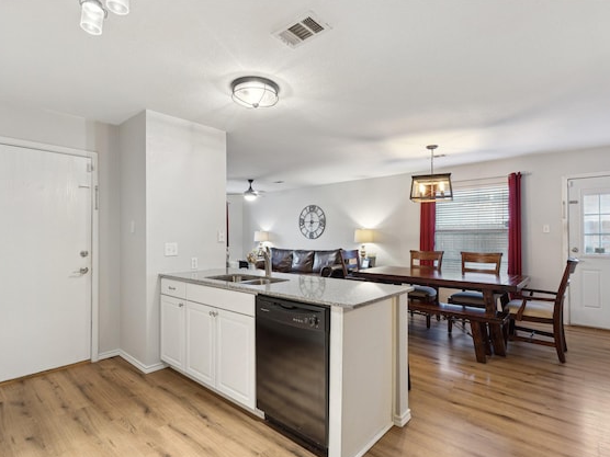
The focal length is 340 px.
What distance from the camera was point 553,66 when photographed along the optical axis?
229cm

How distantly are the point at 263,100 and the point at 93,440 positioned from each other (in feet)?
8.26

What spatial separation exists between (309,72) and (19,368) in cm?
341

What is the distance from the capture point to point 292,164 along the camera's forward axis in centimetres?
547

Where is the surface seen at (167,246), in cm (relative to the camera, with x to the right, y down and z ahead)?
(-129, 16, 320)

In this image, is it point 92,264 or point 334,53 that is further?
point 92,264

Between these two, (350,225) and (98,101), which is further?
(350,225)

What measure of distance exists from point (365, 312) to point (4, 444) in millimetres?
2281

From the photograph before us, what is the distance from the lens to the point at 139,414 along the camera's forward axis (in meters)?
2.33

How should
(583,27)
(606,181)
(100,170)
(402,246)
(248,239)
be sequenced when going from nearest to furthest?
1. (583,27)
2. (100,170)
3. (606,181)
4. (402,246)
5. (248,239)

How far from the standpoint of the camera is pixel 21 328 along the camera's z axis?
2.91 metres

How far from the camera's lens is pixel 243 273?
3155mm

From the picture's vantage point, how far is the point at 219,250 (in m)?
3.63

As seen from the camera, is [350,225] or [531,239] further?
[350,225]

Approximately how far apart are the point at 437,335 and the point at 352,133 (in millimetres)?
2651

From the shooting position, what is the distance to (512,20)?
181 centimetres

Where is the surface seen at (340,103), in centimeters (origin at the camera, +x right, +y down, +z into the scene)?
(31, -108, 295)

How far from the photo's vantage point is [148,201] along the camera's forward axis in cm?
307

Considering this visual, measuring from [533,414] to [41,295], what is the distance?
403 centimetres

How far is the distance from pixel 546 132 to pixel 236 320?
3782 mm

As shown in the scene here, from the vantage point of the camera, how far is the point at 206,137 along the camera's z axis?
11.6 ft

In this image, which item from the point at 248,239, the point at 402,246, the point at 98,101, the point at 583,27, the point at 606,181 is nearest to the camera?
the point at 583,27

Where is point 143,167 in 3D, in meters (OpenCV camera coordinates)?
(-1.48, -0.56, 3.11)
